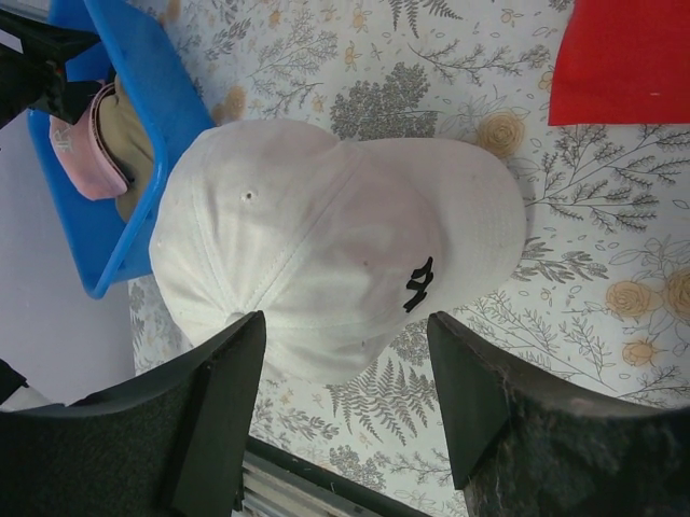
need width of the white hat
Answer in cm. 15.4cm
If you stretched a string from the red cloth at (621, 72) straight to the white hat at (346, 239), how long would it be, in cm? 23.3cm
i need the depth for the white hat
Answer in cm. 22.5cm
